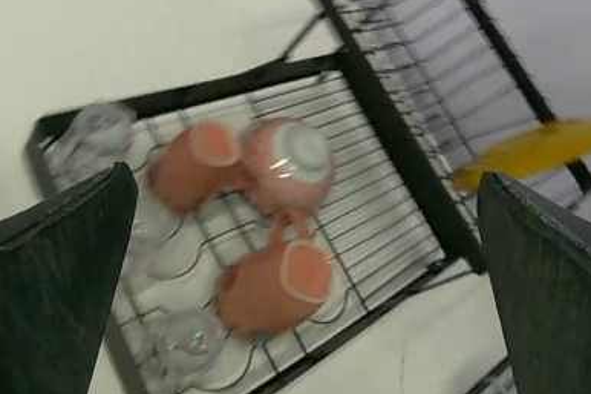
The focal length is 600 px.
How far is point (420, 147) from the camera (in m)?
0.455
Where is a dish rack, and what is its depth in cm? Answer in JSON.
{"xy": [424, 83], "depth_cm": 91.0}
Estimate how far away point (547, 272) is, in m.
0.102
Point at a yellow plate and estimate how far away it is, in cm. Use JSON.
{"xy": [553, 144], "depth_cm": 44.5}
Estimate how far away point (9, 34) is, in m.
0.588
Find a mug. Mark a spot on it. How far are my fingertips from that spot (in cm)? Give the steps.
Where the fingertips would meet: pixel (304, 181), depth ≈ 14.9 cm
Mug: pixel (277, 285), depth ≈ 47.4 cm
Forward = object depth − fingertip depth = 47.4 − 14.9 = 32.5 cm
Right of the fingertips ≈ -3.4 cm
Down from the fingertips ≈ 12.2 cm
Total distance = √(forward² + right² + down²) = √(32.5² + (-3.4)² + 12.2²) = 34.9 cm
